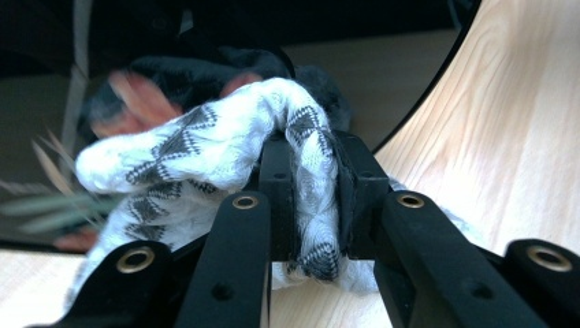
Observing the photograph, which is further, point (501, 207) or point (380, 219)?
point (501, 207)

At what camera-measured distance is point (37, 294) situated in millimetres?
141

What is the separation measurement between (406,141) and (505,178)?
0.184 ft

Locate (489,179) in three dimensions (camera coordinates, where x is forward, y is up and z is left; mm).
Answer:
(163, -9, -110)

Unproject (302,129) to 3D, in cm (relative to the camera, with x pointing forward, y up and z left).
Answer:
(9.0, 1.1, -0.4)

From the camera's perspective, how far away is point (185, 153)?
0.269 ft

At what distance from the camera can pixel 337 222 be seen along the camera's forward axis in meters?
0.088

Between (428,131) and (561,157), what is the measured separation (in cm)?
7.5

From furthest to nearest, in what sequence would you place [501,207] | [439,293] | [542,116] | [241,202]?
[542,116] → [501,207] → [241,202] → [439,293]

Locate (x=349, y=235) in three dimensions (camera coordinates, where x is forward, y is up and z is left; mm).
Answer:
(84, -20, -17)

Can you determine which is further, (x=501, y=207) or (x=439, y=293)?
(x=501, y=207)

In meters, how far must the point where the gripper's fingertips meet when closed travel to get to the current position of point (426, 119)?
0.110

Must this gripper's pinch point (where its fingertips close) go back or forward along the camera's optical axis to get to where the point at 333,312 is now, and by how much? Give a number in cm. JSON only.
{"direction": "forward", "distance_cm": 2.8}

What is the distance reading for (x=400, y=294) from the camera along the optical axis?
69mm

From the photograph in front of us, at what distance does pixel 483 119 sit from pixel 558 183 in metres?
0.052

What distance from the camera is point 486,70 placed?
0.198 metres

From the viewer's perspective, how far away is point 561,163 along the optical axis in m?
0.167

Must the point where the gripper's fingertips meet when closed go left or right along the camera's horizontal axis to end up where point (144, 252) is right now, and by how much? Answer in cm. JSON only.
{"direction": "left", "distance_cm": 3.5}

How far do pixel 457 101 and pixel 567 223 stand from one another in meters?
0.086

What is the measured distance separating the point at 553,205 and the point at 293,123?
15.7 cm

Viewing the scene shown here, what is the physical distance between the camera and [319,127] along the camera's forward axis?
0.089 metres

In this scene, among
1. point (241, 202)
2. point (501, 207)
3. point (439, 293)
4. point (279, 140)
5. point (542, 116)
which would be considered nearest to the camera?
point (439, 293)

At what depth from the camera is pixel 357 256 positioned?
84 mm

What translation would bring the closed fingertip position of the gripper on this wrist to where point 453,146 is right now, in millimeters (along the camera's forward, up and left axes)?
(65, 5, -91)

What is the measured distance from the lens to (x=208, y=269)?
5.4 cm

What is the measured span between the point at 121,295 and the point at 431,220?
0.065 metres

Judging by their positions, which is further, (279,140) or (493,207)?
(493,207)
